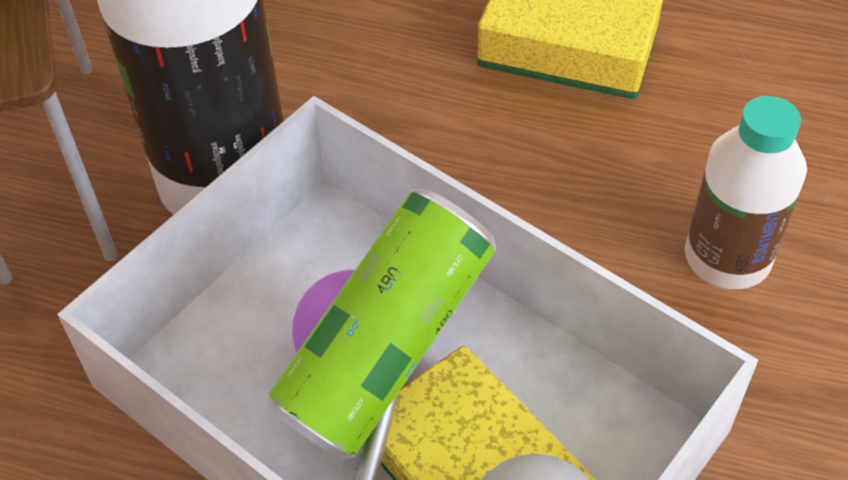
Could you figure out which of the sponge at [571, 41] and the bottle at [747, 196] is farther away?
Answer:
sponge
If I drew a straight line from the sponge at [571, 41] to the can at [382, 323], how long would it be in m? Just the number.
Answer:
0.300
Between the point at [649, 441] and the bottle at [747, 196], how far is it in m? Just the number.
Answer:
0.144
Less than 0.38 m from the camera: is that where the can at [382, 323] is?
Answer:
no
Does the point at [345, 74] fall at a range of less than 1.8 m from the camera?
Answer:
yes
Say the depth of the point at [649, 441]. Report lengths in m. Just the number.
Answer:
0.637
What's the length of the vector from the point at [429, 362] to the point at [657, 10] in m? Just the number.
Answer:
0.303
